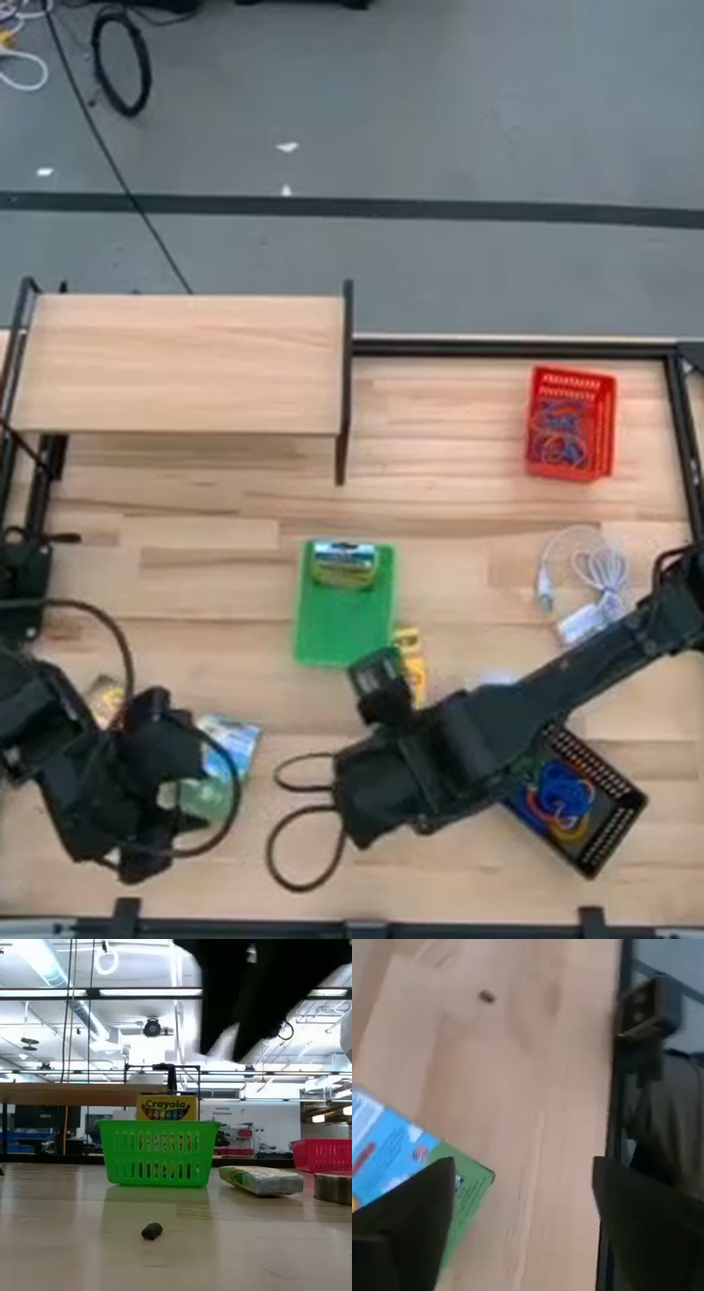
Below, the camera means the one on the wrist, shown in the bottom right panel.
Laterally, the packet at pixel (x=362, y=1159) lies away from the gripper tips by 8.3 centimetres left.
